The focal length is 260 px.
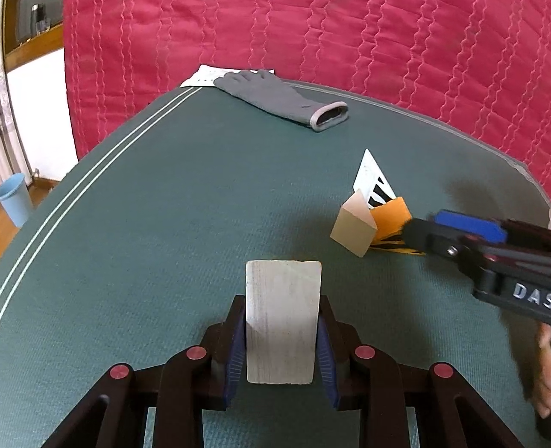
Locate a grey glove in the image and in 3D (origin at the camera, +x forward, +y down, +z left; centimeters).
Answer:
(281, 98), at (31.7, -16.4, -0.7)

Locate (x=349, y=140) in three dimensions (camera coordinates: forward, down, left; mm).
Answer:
(291, -98, -86)

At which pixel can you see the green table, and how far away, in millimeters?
(132, 232), 164 millimeters

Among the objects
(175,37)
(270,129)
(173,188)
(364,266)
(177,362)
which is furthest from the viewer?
(175,37)

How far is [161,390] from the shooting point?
0.06 metres

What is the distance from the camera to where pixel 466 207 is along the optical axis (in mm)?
236

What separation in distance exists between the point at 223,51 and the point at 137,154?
1.079ft

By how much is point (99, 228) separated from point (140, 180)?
58 millimetres

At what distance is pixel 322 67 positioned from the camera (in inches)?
16.77

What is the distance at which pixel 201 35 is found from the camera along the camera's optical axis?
0.40 meters

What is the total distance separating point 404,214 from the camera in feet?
0.55

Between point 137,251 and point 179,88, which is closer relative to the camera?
point 137,251

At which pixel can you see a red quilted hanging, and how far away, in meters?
[324, 19], 0.363 meters

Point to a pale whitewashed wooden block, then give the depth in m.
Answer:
[282, 320], 0.101 m

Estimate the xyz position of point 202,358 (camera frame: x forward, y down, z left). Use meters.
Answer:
(0.075, 0.043, 0.024)

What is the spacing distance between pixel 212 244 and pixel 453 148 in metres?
0.40

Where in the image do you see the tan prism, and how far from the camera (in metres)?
(352, 228), 0.162 metres

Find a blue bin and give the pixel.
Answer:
(14, 198)

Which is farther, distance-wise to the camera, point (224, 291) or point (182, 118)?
point (182, 118)

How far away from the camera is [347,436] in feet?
0.30

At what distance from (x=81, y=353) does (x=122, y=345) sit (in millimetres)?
28

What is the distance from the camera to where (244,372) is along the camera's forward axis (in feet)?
0.36

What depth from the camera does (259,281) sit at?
101 millimetres
